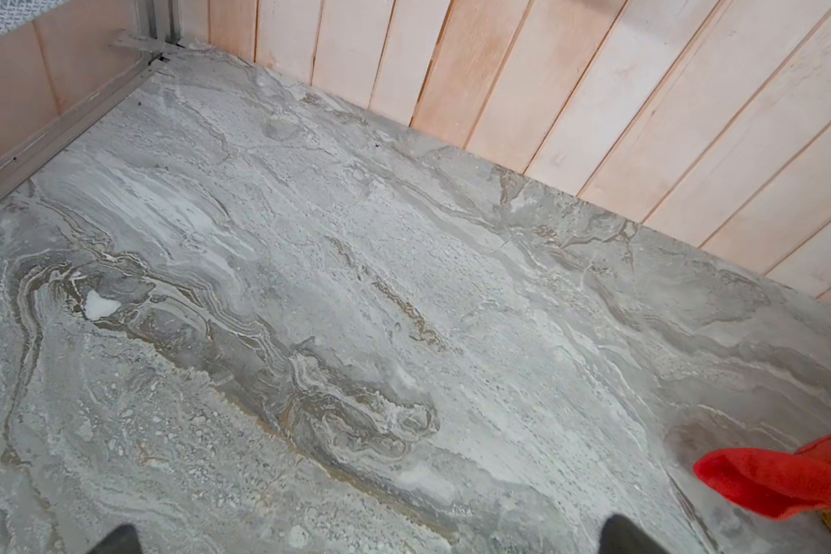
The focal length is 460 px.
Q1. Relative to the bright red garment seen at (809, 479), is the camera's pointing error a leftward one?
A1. yes

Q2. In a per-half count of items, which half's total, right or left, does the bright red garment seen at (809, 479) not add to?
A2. left

